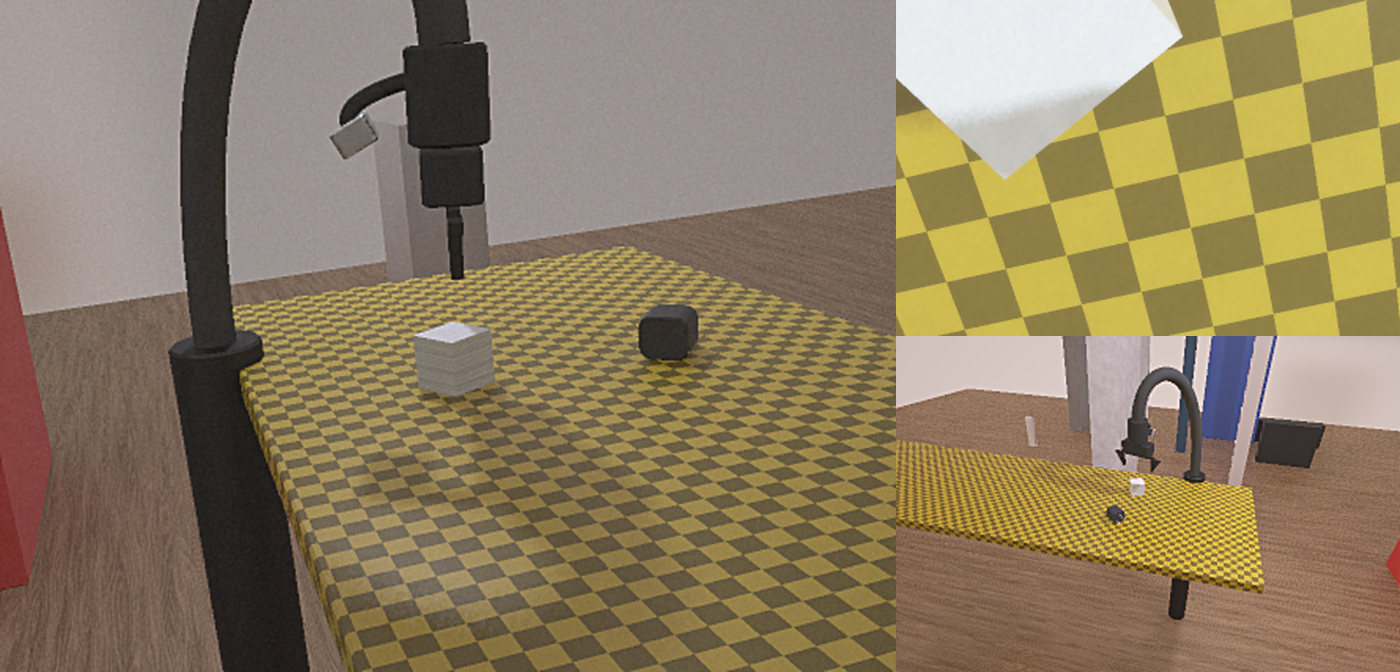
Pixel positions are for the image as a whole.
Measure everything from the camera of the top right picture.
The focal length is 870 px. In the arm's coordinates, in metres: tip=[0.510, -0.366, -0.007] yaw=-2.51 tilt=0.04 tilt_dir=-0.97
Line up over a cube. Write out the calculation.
Cube: at (1011, 3)
Spot straight below the gripper: (1038, 70)
Gap right in the picture ≈ -0.005 m
Gap up in the picture ≈ 0.014 m
Picture right, in the arm's axes = (cos(yaw), sin(yaw)) = (cos(-2.51), sin(-2.51)) = (-0.807, -0.590)
Picture up, in the arm's axes = (-sin(yaw), cos(yaw)) = (0.590, -0.807)
Move = gap right × picture right + gap up × picture up = -0.005 × (-0.807, -0.590) + 0.014 × (0.590, -0.807) = (0.012, -0.008) m
New position = tip + move = (0.510, -0.366) + (0.012, -0.008) = (0.522, -0.374) m
Distance to move = √(0.012² + (-0.008)²) = 0.014 m
Lined up before the move (within 0.02 m)? 0.014 < 0.02, so yes
